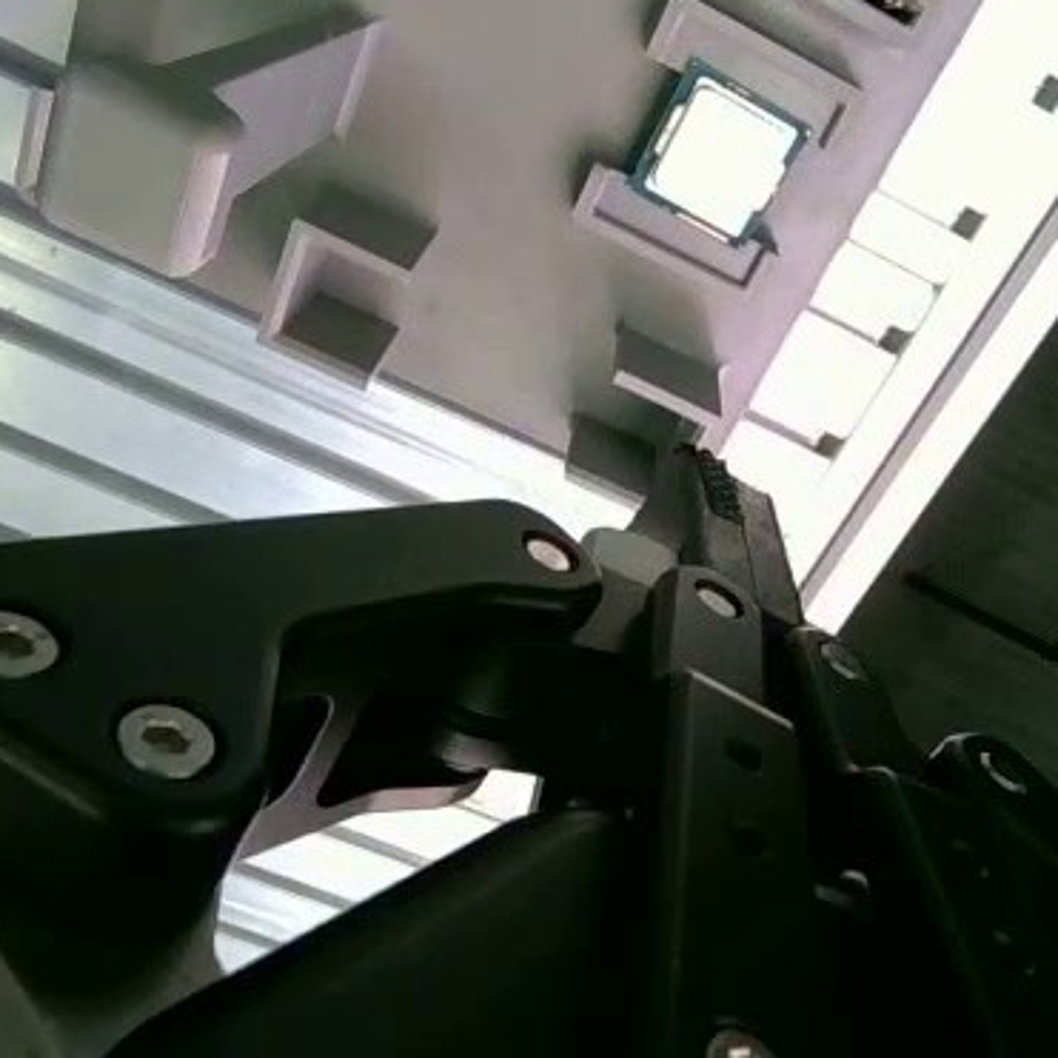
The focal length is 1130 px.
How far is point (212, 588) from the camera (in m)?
0.090
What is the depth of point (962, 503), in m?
1.330
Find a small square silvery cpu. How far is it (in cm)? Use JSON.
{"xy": [722, 149], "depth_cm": 30.4}
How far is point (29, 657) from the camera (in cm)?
7.6
